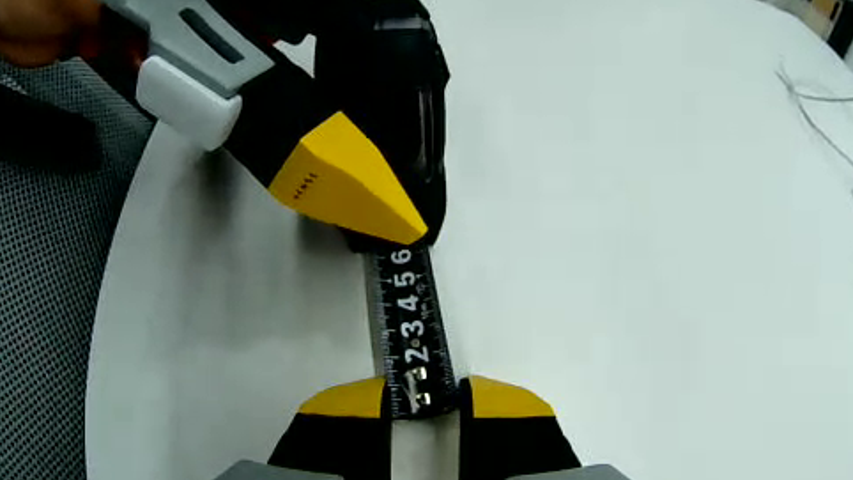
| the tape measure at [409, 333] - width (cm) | 2.4 |
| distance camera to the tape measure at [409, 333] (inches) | 4.9 |
